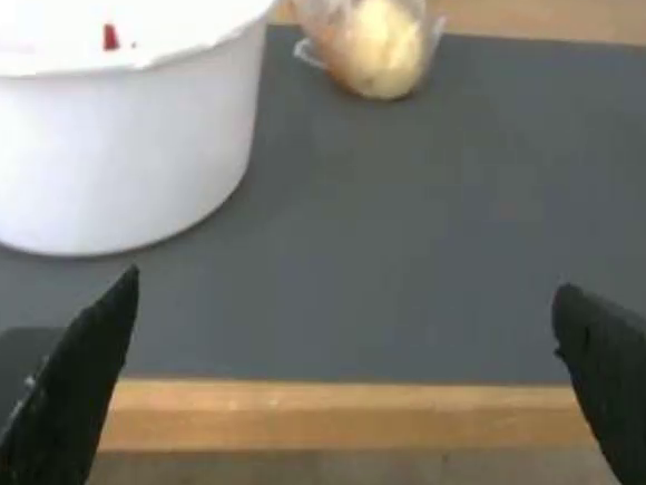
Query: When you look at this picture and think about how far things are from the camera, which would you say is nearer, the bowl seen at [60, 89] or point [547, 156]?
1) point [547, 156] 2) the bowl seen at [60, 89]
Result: 2)
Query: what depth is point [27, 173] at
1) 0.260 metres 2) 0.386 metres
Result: 1)
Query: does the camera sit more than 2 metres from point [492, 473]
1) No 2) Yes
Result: 1)
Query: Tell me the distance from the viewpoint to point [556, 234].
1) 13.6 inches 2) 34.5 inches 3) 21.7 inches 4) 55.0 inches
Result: 1)
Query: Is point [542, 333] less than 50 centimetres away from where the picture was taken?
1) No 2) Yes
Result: 2)
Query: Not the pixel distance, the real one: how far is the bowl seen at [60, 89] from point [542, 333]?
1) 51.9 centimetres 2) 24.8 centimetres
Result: 2)
